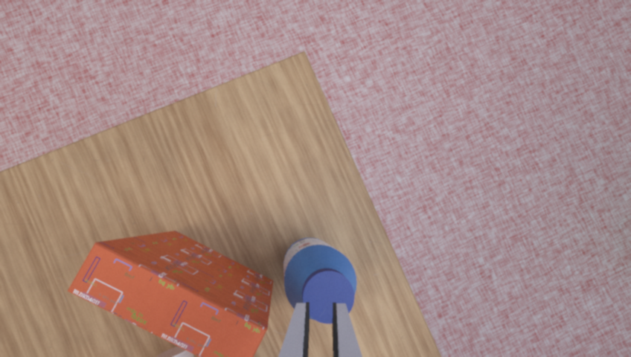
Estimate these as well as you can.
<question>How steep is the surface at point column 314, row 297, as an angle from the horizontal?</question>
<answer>around 0 deg</answer>
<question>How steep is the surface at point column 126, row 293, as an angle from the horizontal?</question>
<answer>around 0 deg</answer>
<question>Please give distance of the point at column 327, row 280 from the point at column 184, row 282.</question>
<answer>around 8 cm</answer>
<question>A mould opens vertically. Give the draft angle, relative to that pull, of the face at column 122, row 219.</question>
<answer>around 90 deg</answer>
